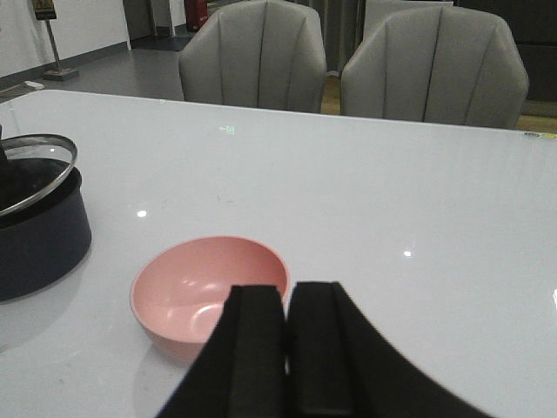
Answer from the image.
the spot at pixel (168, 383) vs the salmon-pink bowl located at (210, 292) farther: the salmon-pink bowl located at (210, 292)
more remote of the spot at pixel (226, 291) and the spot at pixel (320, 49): the spot at pixel (320, 49)
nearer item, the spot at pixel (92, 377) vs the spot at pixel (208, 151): the spot at pixel (92, 377)
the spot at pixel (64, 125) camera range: 86.5cm
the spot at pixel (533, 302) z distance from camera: 42.1cm
